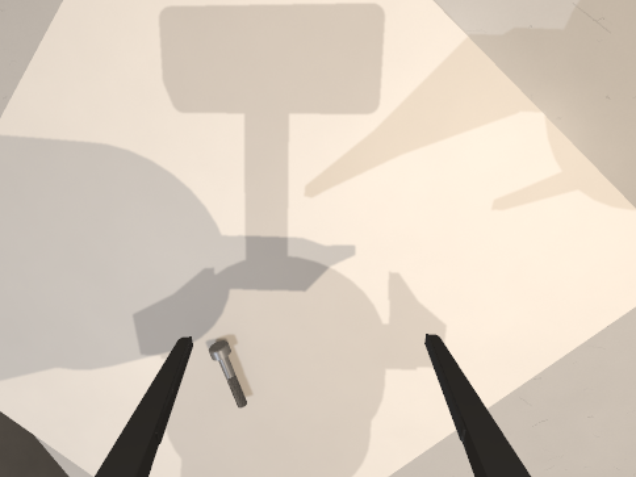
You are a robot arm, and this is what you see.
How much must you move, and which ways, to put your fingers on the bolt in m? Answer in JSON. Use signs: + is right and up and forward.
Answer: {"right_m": -0.046, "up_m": -0.063, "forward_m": 0.059}
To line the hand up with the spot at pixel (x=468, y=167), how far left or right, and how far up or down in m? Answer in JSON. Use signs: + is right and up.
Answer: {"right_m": 0.073, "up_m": 0.040}
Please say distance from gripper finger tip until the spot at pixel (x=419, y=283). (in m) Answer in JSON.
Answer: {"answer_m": 0.087}
